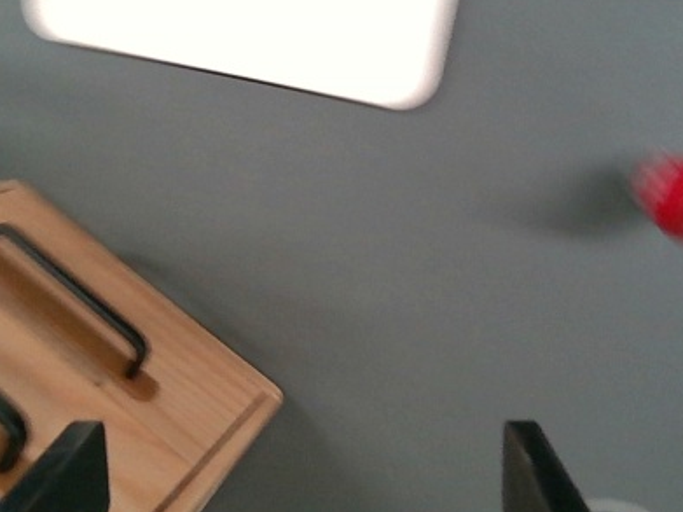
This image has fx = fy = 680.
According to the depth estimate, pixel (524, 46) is 510 mm from the camera.
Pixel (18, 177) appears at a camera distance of 639 mm.
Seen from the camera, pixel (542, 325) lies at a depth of 558 mm.
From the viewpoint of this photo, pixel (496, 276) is 557 mm away.
